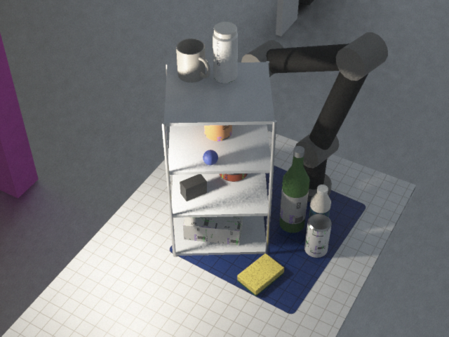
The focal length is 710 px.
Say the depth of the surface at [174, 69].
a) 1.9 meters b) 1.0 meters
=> a)
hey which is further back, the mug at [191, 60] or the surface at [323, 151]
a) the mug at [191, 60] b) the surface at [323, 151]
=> b)
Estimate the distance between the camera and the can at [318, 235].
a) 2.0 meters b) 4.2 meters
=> a)
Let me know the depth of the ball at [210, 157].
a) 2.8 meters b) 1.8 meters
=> b)
